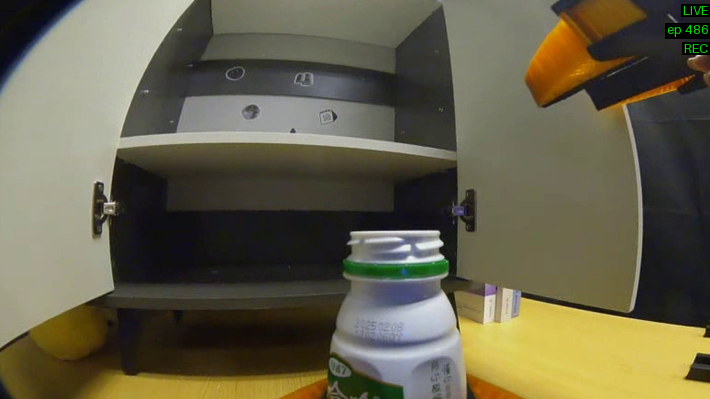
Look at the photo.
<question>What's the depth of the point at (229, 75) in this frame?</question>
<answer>about 59.2 cm</answer>
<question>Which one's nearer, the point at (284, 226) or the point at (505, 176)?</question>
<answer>the point at (505, 176)</answer>
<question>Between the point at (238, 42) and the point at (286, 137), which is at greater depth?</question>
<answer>the point at (238, 42)</answer>
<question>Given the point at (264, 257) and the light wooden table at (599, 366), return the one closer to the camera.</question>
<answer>the light wooden table at (599, 366)</answer>
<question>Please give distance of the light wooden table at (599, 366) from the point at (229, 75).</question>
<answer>about 95.2 cm</answer>
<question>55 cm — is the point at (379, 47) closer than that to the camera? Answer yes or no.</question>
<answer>no</answer>
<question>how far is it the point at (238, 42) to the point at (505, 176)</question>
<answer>about 70.4 cm</answer>
